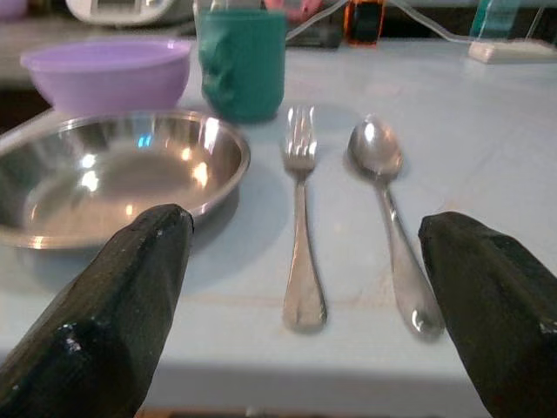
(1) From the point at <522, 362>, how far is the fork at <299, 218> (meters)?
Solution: 0.160m
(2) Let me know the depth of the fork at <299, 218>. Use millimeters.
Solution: 217mm
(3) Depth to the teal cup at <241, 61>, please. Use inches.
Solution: 11.7in
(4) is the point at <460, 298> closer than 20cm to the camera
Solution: yes
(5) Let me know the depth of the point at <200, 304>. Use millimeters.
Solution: 162mm
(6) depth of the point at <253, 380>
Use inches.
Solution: 5.6in
